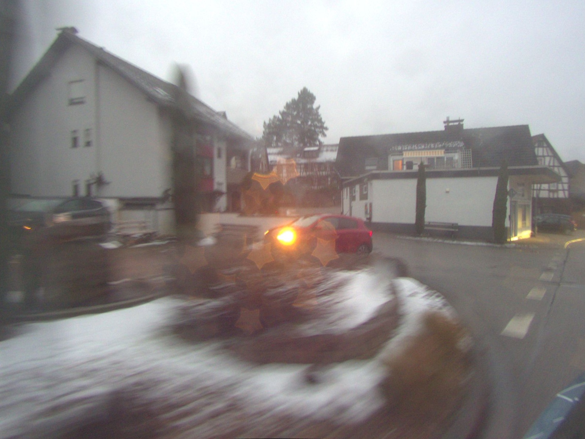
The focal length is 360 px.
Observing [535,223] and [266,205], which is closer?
[266,205]

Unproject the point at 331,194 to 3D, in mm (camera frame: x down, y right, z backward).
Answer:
(-3894, 6239, -58724)

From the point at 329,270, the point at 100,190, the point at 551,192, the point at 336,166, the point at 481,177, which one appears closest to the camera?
the point at 329,270

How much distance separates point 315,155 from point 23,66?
226 feet

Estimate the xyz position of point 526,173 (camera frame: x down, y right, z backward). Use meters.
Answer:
(-2.90, 15.32, -24.47)

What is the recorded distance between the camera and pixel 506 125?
35344 mm

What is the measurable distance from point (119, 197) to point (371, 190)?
16827mm

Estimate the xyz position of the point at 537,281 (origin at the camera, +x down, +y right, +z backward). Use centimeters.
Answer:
(142, 579, -886)

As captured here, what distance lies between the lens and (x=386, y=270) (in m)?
8.75

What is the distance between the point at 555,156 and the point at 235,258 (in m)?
51.3

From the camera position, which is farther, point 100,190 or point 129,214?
point 100,190

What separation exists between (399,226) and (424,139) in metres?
15.6

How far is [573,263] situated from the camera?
500 inches

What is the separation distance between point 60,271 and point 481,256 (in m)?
13.2

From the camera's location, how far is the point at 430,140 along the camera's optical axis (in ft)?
119

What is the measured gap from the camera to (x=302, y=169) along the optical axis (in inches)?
2740

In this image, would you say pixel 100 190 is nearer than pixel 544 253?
No

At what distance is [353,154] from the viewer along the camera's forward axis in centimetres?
3835

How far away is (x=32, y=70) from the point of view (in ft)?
6.54

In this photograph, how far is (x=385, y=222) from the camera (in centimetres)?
2524

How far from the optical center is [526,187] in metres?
27.8

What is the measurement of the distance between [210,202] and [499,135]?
27.9 metres

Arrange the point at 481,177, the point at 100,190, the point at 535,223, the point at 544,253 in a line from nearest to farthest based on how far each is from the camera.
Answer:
1. the point at 544,253
2. the point at 100,190
3. the point at 481,177
4. the point at 535,223
